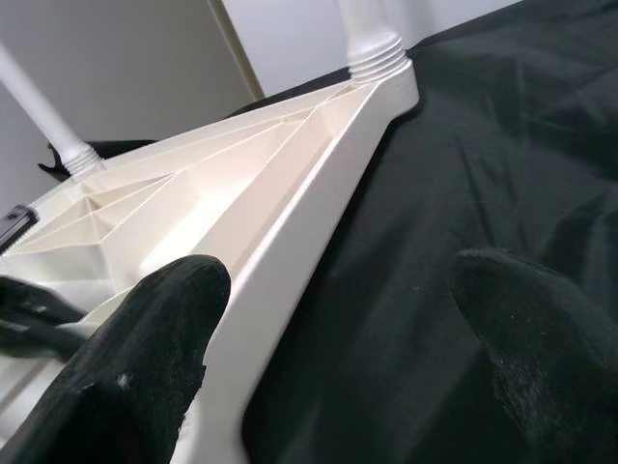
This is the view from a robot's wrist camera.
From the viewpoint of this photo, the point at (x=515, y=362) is 3.0 inches away.
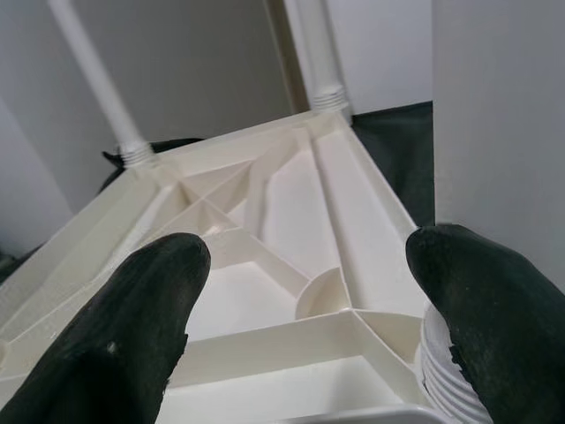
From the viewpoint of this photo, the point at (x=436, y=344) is 3.9 inches away.
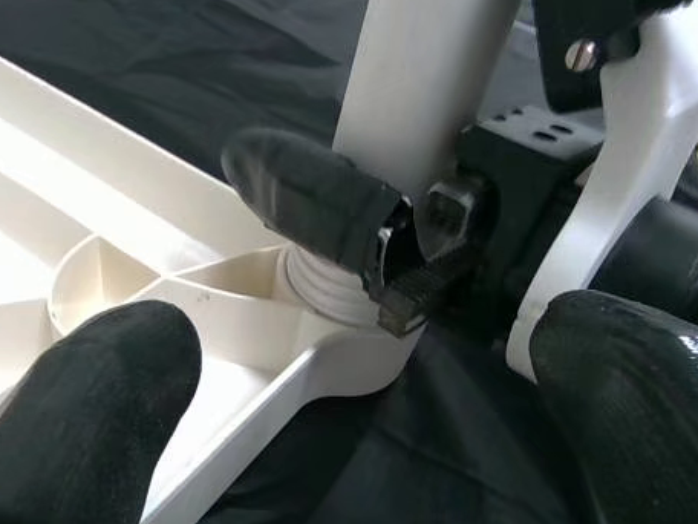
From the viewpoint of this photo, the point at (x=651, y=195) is 5.2 inches away.
